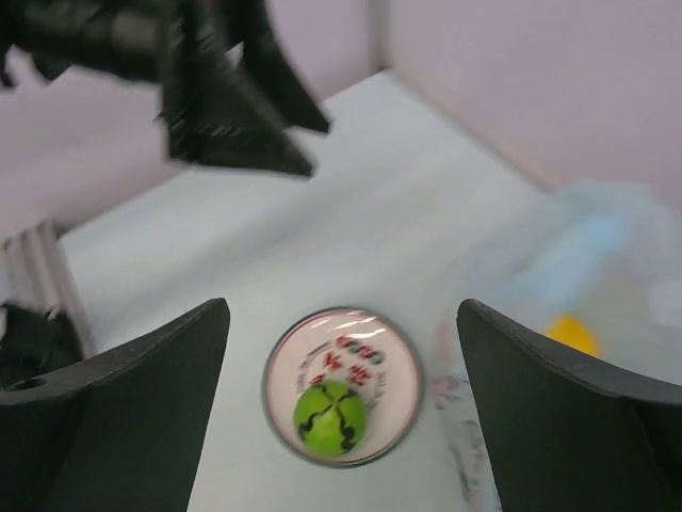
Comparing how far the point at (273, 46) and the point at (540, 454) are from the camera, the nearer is the point at (540, 454).
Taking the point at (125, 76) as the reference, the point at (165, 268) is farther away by 39.4 cm.
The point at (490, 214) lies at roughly 63.6 cm from the camera.
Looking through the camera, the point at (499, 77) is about 66.6 cm away.
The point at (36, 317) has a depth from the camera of 50.6 cm.
